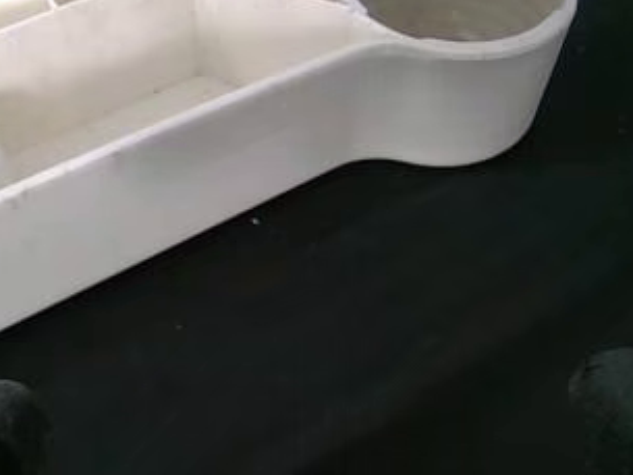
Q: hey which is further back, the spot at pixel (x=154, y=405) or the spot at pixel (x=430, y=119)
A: spot at pixel (x=430, y=119)
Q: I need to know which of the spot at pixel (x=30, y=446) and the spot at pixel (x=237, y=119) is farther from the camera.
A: spot at pixel (x=237, y=119)
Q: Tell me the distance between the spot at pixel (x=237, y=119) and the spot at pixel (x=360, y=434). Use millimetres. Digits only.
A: 76
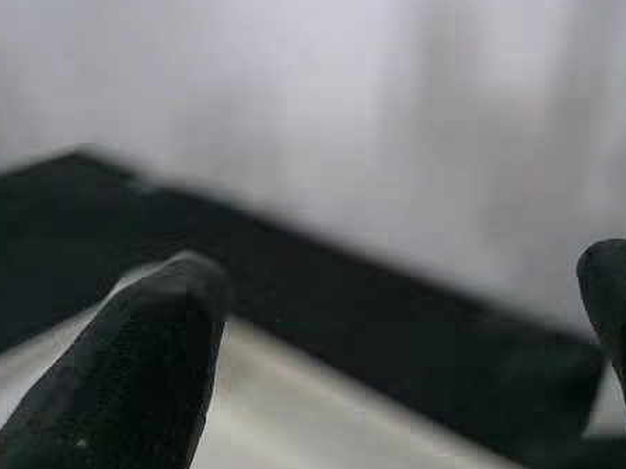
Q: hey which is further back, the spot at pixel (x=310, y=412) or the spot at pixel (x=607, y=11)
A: spot at pixel (x=607, y=11)
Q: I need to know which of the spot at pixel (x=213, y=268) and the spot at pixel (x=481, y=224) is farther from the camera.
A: spot at pixel (x=481, y=224)
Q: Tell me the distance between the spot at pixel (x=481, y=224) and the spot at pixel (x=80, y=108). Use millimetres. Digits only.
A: 639
